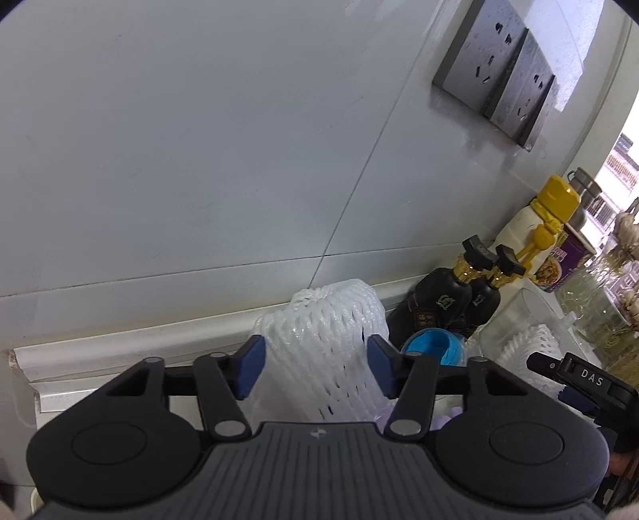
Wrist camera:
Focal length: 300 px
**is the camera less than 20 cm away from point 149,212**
Yes

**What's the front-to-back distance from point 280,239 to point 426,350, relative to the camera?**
Something like 7.2 cm.

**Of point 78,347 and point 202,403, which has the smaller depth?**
Looks like point 202,403.

